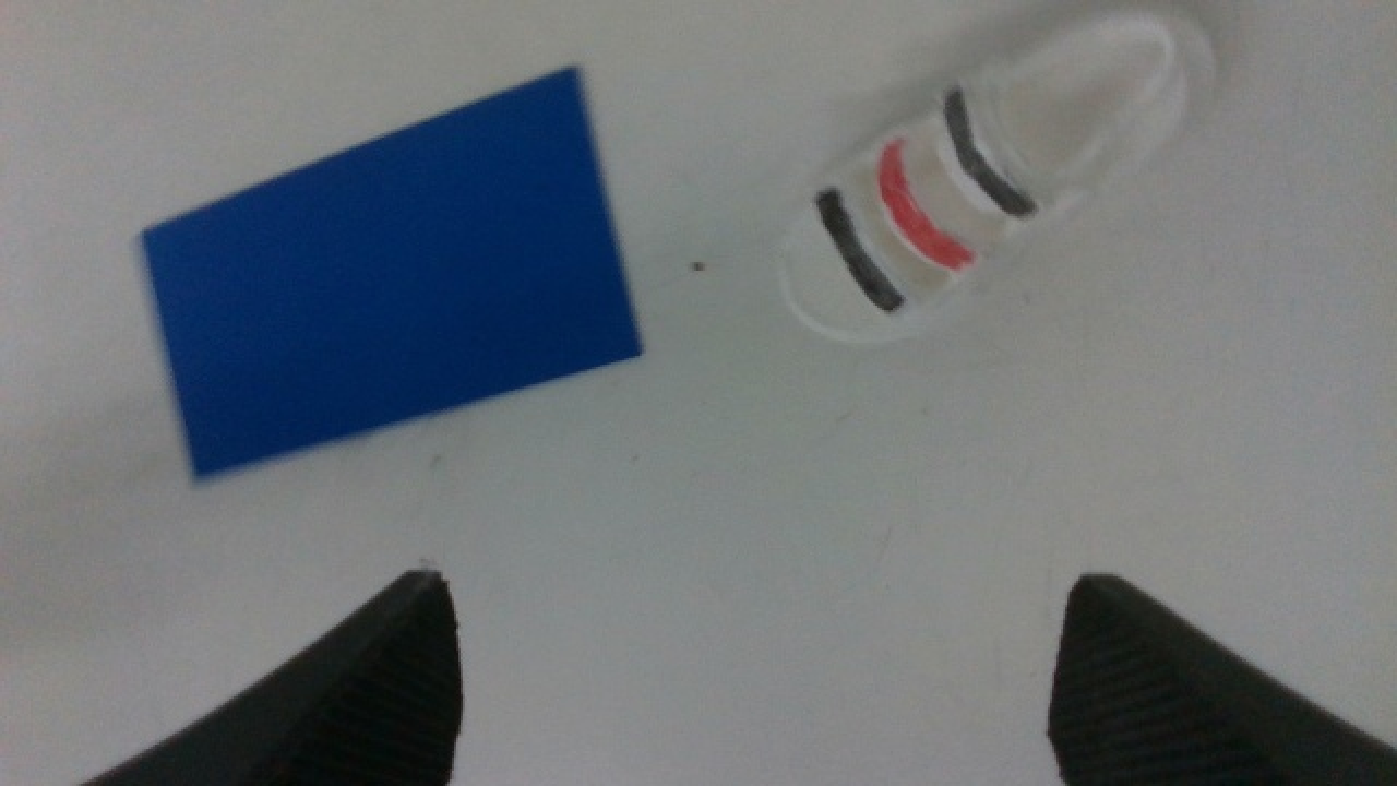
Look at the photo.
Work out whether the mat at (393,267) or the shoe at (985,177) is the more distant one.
The mat
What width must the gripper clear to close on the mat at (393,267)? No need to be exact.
10 centimeters
